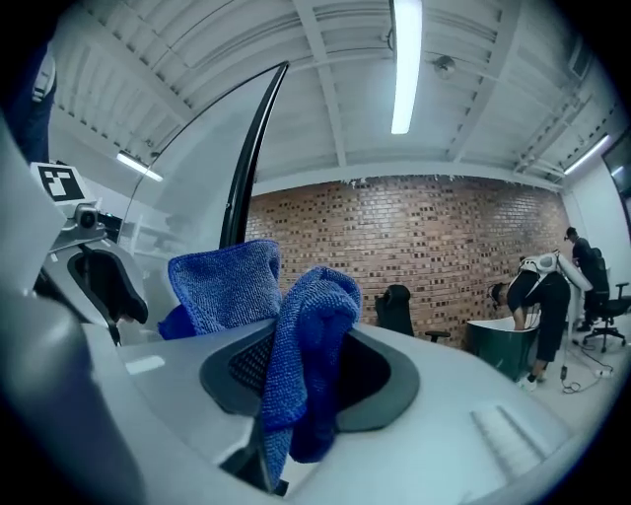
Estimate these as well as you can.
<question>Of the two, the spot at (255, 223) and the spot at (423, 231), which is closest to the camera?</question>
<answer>spot at (423, 231)</answer>
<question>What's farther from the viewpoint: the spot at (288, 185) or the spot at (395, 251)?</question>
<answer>spot at (288, 185)</answer>
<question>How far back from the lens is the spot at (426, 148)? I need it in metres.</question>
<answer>1.36</answer>
